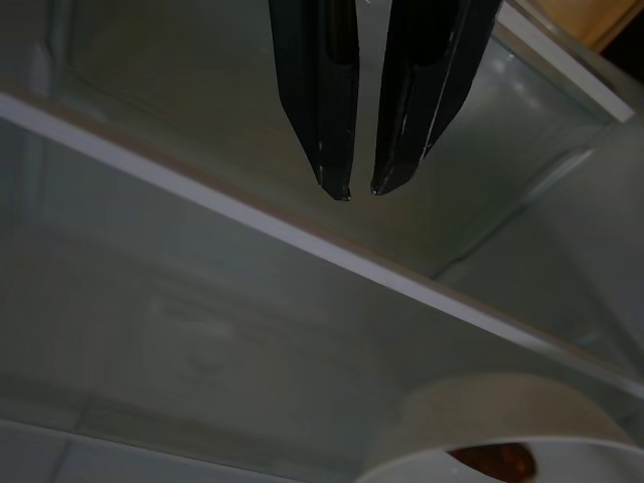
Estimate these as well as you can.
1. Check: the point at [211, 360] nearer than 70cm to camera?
Yes
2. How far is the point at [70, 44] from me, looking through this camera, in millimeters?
Roughly 319mm
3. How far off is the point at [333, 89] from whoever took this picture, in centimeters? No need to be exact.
Roughly 7cm
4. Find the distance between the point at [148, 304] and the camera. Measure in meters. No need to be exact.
Roughly 0.38m
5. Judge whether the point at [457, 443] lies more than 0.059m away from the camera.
Yes
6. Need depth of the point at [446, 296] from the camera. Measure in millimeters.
Roughly 162mm
